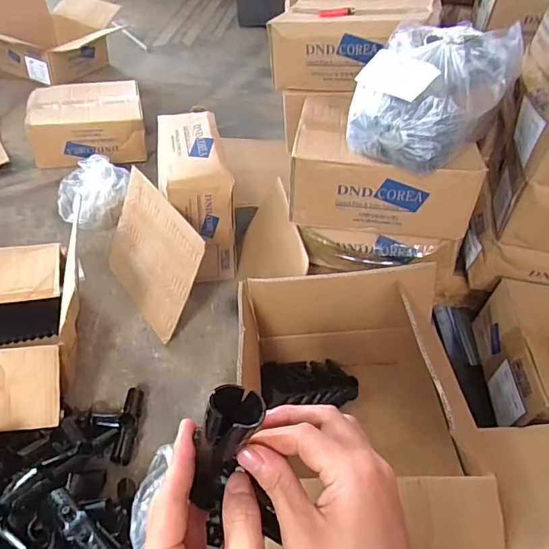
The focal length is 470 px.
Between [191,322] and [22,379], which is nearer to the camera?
[22,379]

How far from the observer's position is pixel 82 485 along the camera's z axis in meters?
0.73

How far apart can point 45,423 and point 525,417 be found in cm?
77.3

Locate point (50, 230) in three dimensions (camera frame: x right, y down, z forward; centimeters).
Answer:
(-58.5, -11.4, 122.0)

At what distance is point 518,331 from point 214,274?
646mm

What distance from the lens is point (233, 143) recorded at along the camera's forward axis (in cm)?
136.7

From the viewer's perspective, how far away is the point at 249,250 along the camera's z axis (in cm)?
112.3

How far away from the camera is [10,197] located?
1.30 m

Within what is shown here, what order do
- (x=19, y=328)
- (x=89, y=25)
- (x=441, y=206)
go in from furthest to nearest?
(x=89, y=25)
(x=19, y=328)
(x=441, y=206)

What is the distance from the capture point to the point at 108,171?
4.025 ft

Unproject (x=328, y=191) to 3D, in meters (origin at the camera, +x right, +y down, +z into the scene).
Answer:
(0.095, -0.144, 0.817)

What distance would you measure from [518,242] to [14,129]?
1.56 meters

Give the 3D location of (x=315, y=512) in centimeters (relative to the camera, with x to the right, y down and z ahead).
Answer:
(2.4, 13.7, 27.0)

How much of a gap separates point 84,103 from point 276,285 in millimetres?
1046

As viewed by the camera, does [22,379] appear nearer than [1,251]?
Yes

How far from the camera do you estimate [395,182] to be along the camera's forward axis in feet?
2.60

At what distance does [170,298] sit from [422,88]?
0.60 meters

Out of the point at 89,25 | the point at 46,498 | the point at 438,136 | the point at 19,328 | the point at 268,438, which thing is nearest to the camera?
the point at 268,438

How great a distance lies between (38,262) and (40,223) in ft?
1.08

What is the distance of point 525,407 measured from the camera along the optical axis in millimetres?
739

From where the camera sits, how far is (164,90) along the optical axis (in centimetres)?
190.8

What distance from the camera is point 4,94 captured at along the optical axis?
1.70 metres

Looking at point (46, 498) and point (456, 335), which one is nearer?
point (46, 498)
